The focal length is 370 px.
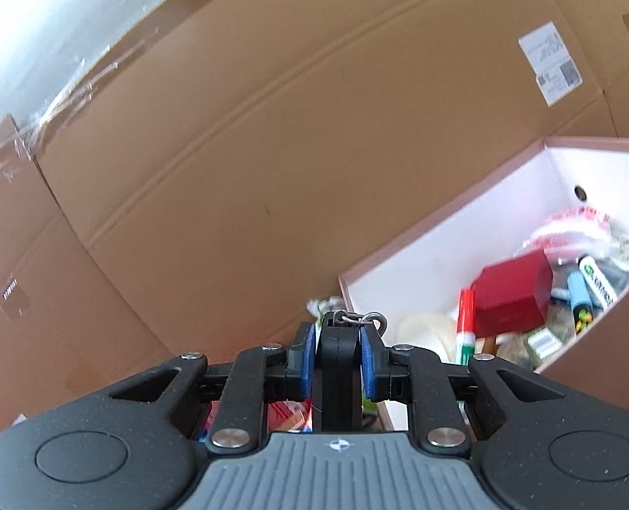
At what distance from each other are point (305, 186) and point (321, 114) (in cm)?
7.7

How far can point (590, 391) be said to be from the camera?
0.487 feet

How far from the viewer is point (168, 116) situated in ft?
1.153

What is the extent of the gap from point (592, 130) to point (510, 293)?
1.002 ft

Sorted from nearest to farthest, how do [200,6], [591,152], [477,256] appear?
1. [591,152]
2. [200,6]
3. [477,256]

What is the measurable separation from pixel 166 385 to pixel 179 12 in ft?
1.311

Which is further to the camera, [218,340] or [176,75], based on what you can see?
[218,340]

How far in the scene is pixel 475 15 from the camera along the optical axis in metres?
0.325

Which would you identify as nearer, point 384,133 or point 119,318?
point 384,133

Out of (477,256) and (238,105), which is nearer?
(238,105)

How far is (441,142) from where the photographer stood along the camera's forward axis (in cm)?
36.8

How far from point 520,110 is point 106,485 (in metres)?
0.466

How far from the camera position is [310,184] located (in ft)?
1.233

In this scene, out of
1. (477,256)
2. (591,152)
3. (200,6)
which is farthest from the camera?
(477,256)

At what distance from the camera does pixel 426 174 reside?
14.86 inches

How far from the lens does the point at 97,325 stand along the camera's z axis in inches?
16.39

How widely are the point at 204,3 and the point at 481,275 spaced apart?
41.1cm

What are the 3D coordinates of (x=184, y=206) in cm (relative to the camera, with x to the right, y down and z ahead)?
(-14.1, -5.2, 37.7)

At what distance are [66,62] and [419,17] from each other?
1523 mm

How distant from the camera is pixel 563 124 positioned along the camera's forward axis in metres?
0.364

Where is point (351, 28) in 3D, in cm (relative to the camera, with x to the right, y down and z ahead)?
(3.5, -23.7, 33.0)

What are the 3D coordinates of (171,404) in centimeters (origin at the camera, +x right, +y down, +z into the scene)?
(-3.0, 3.1, 6.7)

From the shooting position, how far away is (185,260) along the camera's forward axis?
0.395 meters
